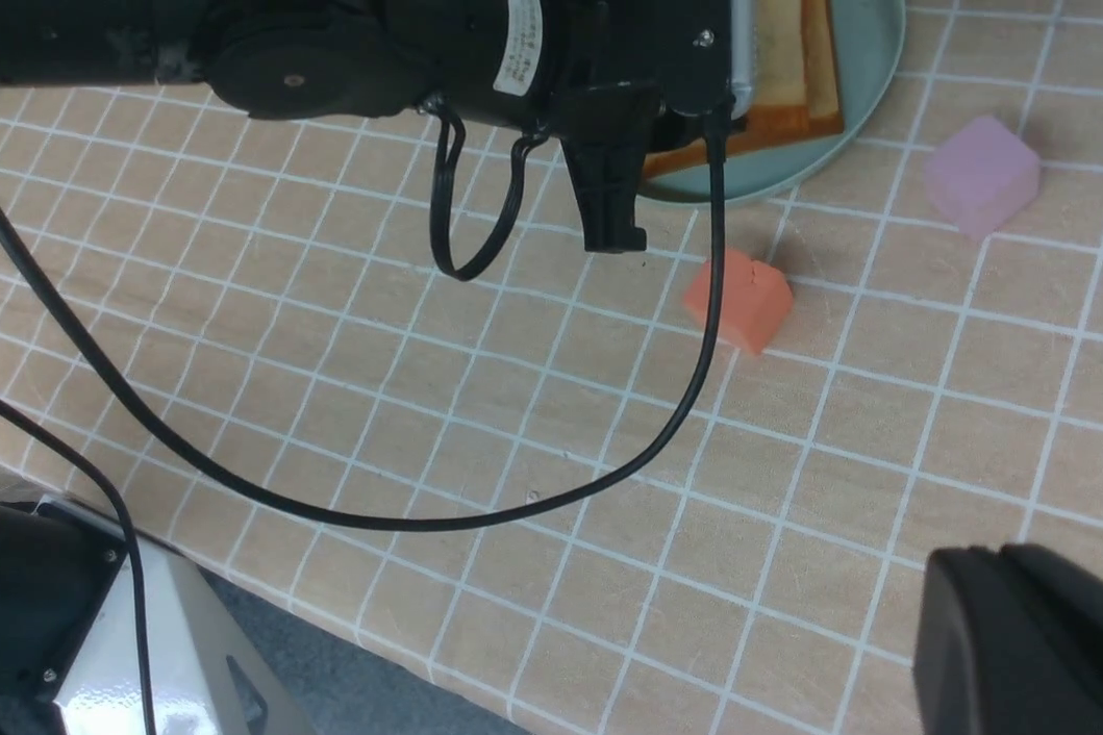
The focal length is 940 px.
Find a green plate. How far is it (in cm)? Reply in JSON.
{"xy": [771, 170], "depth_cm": 48.7}
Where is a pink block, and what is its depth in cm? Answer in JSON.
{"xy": [983, 170], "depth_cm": 41.6}
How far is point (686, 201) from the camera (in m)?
0.50
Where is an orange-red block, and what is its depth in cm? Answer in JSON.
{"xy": [756, 293], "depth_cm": 43.5}
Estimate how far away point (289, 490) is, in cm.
53.4
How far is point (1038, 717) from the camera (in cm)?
7.4
